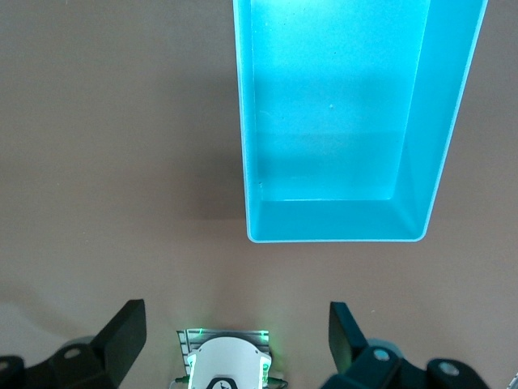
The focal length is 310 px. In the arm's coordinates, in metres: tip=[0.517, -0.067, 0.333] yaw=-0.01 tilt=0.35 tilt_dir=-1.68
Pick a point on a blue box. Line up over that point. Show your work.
Blue box: pixel (351, 84)
Going straight down, the gripper lands at: (258, 135)
Gap right in the picture ≈ 0.127 m
Gap up in the picture ≈ 0.071 m
Picture right, in the arm's axes = (cos(yaw), sin(yaw)) = (cos(-0.01), sin(-0.01)) = (1.000, -0.010)
Picture up, in the arm's axes = (-sin(yaw), cos(yaw)) = (0.010, 1.000)
Move = gap right * picture right + gap up * picture up = 0.127 * (1.000, -0.010) + 0.071 * (0.010, 1.000) = (0.128, 0.070) m
Target = tip + move = (0.517, -0.067) + (0.128, 0.070) = (0.645, 0.003) m
Length of the move = sqrt(0.128^2 + 0.070^2) = 0.146 m
Lined up already (within 0.02 m)? 0.146 >= 0.02, so no
